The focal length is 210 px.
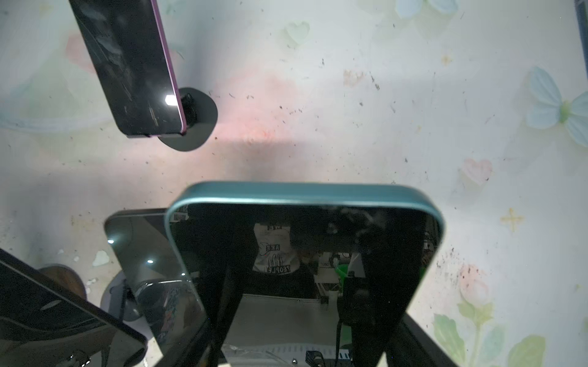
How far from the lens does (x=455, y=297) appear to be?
0.24 metres

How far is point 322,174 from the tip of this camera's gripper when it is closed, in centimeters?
18.7

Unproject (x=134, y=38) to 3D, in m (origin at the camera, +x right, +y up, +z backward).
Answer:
(-0.148, 0.129, -0.187)

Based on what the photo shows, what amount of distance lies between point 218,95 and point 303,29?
0.15 m

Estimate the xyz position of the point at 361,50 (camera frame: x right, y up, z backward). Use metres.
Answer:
(0.087, 0.185, -0.289)

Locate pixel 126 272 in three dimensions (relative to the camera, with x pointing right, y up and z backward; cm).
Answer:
(-12.4, -5.4, -14.9)

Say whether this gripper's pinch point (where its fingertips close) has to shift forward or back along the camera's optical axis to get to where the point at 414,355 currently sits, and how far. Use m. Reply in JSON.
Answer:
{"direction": "back", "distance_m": 0.035}

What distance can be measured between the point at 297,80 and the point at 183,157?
7.12 inches

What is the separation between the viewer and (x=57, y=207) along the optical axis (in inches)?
10.61

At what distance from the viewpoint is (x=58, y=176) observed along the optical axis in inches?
10.84

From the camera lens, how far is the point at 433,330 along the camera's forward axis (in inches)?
9.35

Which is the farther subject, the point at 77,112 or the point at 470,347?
the point at 77,112

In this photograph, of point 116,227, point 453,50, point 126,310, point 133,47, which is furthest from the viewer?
point 453,50

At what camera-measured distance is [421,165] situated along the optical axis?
26.4 centimetres

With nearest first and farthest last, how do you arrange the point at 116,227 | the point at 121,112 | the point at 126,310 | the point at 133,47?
the point at 116,227, the point at 133,47, the point at 121,112, the point at 126,310

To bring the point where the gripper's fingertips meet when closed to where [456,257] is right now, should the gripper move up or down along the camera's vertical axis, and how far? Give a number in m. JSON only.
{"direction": "down", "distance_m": 0.022}

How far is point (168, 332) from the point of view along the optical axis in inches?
6.88

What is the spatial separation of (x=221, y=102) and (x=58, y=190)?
23.9 cm

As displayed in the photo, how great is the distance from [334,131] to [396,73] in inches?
4.56

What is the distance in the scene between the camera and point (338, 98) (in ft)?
0.92

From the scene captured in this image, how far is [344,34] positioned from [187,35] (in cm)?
22.5

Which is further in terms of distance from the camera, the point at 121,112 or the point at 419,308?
the point at 419,308

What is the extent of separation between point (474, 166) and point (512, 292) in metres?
0.14

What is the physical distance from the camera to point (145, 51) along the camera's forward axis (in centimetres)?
19.1

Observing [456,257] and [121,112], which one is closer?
[121,112]

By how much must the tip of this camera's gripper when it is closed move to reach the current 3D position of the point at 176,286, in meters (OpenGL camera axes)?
(-0.092, -0.017, -0.062)

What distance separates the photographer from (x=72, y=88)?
0.962 feet
